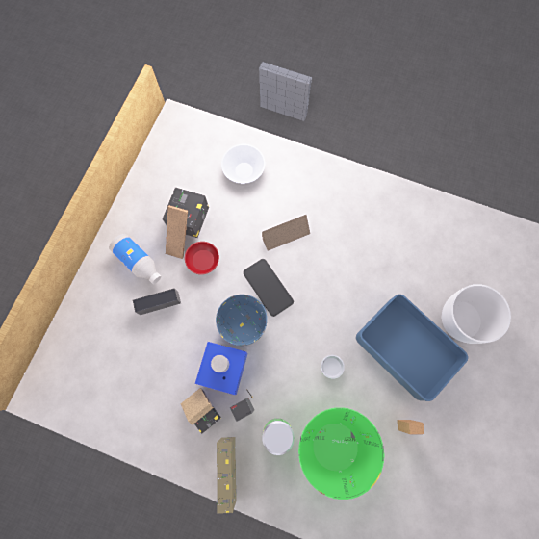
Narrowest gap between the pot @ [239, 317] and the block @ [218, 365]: 0.009 metres
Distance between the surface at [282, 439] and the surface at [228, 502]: 0.180 metres
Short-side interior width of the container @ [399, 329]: 0.155 metres
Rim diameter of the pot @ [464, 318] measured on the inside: 0.136 metres
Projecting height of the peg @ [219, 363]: 0.045 metres
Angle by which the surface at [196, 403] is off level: 46 deg
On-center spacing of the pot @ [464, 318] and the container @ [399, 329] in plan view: 0.171 metres
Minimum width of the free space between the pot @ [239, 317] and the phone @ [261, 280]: 0.020 metres
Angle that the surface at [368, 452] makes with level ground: 63 deg
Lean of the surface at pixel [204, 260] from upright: 90 deg
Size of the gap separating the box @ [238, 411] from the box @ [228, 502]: 0.049 metres
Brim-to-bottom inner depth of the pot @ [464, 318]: 0.111 metres
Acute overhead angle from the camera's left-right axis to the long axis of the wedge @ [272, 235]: 23 deg
